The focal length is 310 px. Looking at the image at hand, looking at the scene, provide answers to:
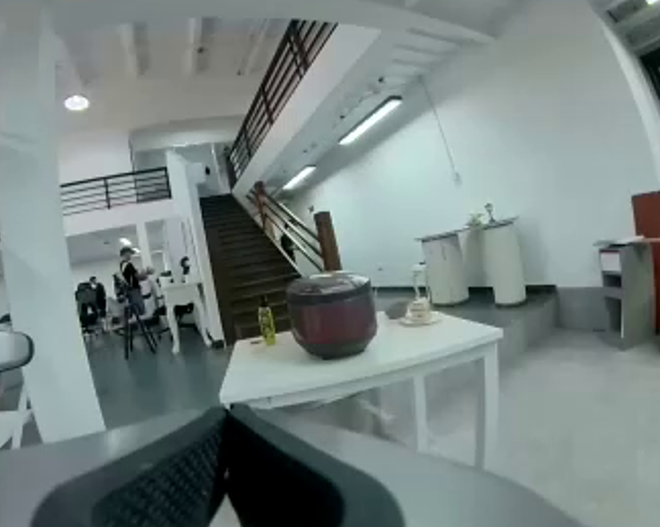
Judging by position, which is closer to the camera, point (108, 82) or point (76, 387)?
point (76, 387)

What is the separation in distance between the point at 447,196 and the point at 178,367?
3473 mm

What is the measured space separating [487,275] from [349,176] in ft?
8.97

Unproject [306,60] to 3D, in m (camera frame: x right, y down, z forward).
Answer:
(-0.158, -2.417, 3.303)

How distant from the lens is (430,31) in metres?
2.59

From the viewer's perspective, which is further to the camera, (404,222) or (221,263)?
(404,222)

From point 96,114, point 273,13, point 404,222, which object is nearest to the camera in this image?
point 273,13

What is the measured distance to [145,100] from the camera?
6.23 metres

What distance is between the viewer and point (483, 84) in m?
2.87

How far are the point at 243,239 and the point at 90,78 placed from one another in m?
5.85

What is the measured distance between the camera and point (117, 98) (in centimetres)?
586.4

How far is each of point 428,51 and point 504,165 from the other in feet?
4.54

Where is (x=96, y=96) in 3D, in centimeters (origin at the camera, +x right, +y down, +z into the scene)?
(-554.7, -432.3, 559.4)

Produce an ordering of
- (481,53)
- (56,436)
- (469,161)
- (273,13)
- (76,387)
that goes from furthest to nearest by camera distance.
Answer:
(469,161), (481,53), (273,13), (76,387), (56,436)

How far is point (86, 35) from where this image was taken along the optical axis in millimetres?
4043

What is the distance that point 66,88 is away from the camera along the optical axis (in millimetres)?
4917

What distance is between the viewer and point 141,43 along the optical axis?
5096mm

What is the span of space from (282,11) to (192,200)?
2.09 m

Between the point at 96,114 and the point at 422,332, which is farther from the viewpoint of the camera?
the point at 96,114

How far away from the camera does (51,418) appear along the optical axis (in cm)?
81.0

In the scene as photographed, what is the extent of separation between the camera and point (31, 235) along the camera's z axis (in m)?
0.84

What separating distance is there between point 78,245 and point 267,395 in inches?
296.45

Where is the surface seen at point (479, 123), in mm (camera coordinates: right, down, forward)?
(1605, -1407, 3061)
